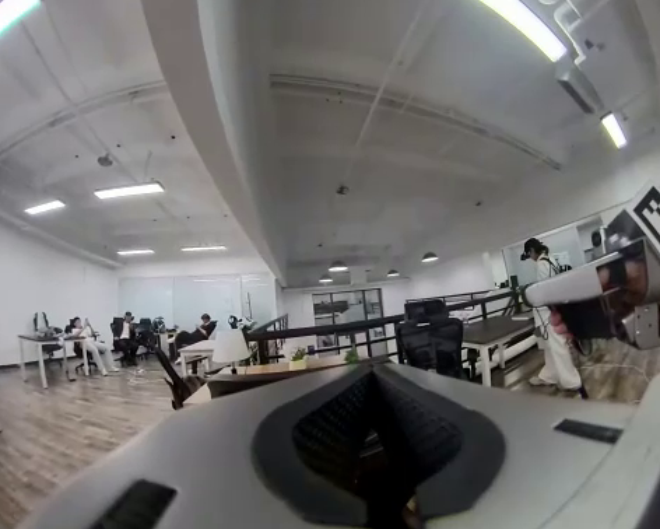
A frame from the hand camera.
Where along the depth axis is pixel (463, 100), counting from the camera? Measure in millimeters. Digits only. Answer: 1786
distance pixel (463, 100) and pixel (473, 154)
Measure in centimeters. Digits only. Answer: 149.4
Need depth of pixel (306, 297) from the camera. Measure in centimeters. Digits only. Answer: 643.8
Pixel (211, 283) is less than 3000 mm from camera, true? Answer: no
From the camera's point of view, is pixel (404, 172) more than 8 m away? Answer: no
